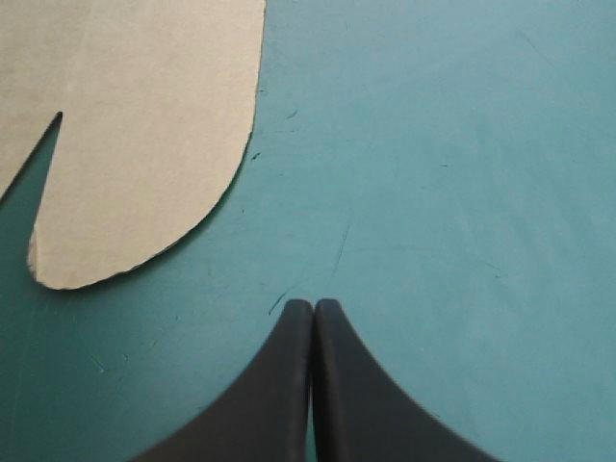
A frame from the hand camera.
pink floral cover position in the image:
Not in the image.
teal-green cover position in the image:
(462,173)
point (432,302) observed depth:
226 millimeters.
